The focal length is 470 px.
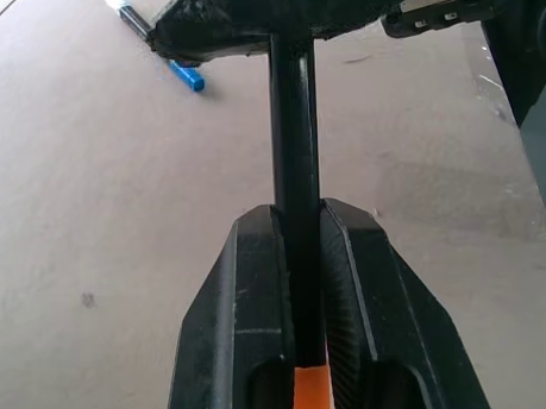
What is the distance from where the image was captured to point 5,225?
0.220 m

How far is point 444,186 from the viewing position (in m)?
0.250

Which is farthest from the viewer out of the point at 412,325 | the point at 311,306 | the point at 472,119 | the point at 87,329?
the point at 472,119

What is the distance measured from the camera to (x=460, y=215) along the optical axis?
23.7 centimetres

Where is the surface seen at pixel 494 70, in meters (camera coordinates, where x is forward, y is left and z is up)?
(0.323, -0.151, 0.092)

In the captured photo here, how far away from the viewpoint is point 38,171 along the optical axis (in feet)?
0.808

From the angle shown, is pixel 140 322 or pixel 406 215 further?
pixel 406 215

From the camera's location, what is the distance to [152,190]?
24.1cm

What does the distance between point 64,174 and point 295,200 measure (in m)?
0.192

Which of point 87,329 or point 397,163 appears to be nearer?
point 87,329

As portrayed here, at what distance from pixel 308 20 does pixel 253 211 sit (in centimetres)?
4.0

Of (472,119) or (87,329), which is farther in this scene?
(472,119)

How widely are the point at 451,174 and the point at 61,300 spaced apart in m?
0.203

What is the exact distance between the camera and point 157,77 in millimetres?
308

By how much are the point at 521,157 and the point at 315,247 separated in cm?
22.0

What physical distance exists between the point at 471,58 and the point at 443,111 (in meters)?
0.070

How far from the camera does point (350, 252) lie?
74 millimetres

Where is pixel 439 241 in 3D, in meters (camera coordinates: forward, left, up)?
(0.226, -0.079, -0.018)

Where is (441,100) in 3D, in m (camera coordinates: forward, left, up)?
(0.299, -0.106, 0.066)

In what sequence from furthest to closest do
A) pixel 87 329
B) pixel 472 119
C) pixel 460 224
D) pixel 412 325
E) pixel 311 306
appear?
pixel 472 119 → pixel 460 224 → pixel 87 329 → pixel 311 306 → pixel 412 325

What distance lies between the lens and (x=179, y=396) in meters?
0.058

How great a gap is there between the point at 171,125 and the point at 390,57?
0.161m

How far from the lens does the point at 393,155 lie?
0.264 meters
